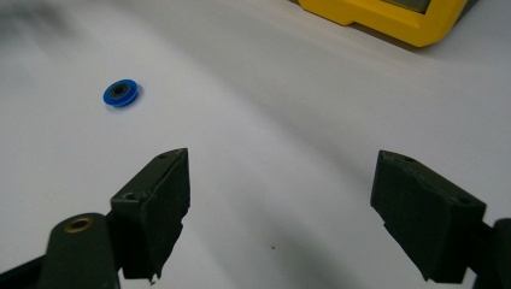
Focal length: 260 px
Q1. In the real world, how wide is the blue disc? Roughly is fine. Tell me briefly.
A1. A grasp on the blue disc requires a jaw opening of about 27 millimetres.

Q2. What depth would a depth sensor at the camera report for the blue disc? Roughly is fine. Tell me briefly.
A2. The camera sees the blue disc at a depth of 220 millimetres.

